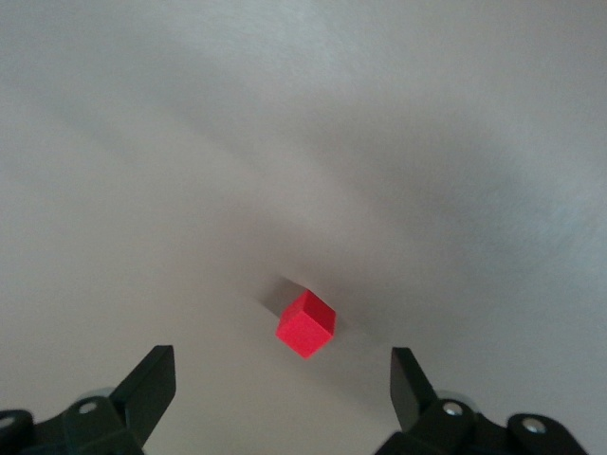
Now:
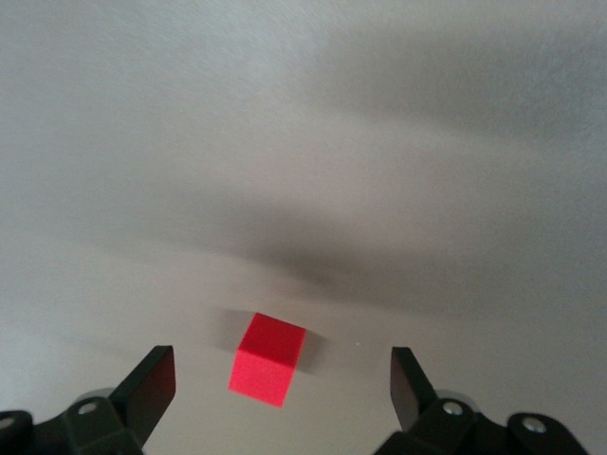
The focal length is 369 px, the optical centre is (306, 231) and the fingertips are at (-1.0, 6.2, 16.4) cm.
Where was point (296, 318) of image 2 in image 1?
[331, 301]
